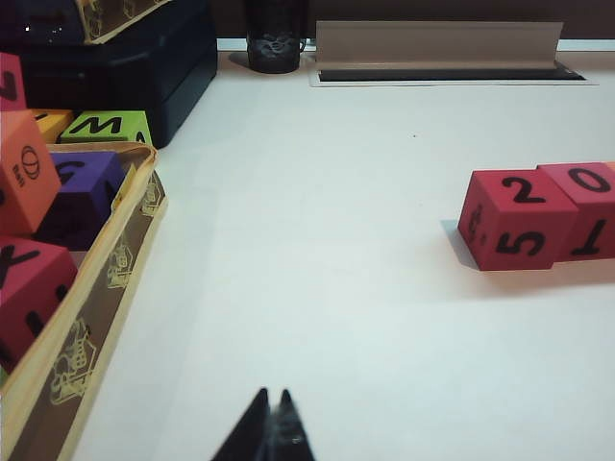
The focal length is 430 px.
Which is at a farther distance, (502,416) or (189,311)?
(189,311)

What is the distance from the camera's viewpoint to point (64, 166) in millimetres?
297

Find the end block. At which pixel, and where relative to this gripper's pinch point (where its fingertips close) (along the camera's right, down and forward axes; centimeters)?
(514, 222), offset (13.4, -4.4, 18.0)

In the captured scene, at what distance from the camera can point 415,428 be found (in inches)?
8.39

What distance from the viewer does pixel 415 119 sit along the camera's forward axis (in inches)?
19.67

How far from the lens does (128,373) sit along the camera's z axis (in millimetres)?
234

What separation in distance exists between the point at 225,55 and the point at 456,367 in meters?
0.596

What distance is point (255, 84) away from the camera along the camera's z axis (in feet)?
1.907

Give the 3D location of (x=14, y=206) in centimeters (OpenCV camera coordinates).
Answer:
(-15.7, -1.3, 22.9)

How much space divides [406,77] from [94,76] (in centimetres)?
40.7

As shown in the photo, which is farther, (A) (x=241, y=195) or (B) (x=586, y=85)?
(B) (x=586, y=85)

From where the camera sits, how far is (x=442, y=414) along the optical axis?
0.718 ft

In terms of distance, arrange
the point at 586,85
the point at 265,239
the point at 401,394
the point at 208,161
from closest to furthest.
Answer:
the point at 401,394
the point at 265,239
the point at 208,161
the point at 586,85

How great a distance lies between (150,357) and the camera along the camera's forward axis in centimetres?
24.3

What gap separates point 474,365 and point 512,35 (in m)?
0.592

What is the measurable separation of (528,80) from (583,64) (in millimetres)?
138

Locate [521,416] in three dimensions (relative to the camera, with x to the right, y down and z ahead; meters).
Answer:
(0.103, 0.092, 0.219)

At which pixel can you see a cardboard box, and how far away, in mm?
[116, 258], 262 mm

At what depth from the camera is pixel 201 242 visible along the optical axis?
1.054ft
